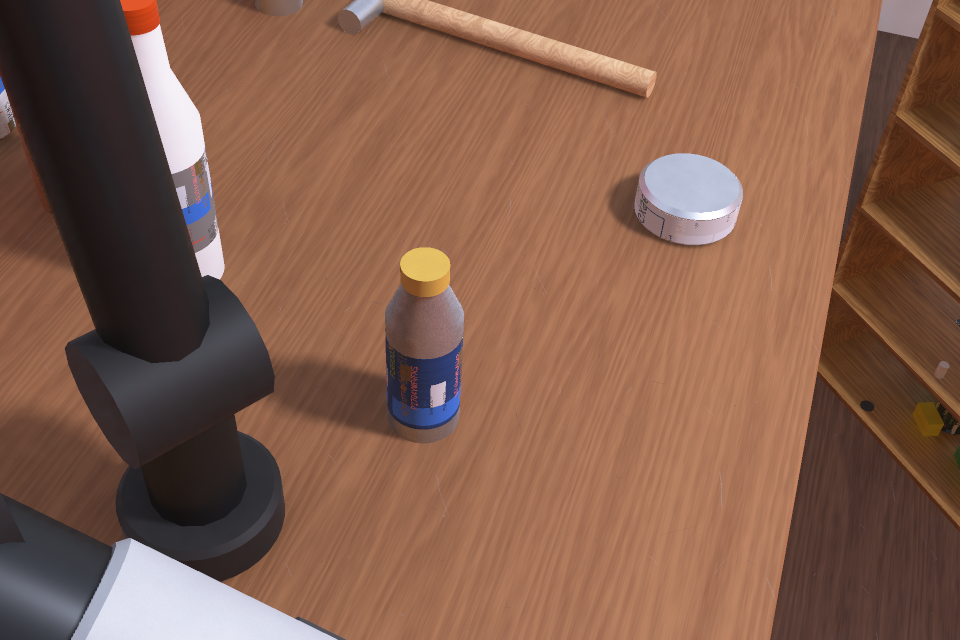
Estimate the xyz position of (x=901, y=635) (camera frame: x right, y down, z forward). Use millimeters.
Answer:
(654, 490, 1717)

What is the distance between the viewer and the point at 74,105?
47.4cm

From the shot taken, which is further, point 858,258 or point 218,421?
point 858,258

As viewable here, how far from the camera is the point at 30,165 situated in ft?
2.835

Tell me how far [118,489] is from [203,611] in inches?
15.32

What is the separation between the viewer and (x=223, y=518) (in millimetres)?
656

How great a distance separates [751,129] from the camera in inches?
39.98

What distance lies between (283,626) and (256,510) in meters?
0.346

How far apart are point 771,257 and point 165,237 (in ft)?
1.744

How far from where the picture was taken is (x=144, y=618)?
0.297 metres

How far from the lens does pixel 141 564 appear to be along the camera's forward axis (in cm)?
31.0

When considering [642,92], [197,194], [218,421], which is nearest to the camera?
[218,421]

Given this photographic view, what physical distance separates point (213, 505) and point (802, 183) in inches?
23.07

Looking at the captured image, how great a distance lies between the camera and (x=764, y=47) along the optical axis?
1.115 meters

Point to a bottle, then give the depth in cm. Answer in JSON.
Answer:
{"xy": [424, 349], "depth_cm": 67.9}

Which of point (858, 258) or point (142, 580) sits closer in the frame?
point (142, 580)

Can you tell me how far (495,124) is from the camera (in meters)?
1.003

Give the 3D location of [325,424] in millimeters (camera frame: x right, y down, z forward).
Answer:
(-105, 71, 753)
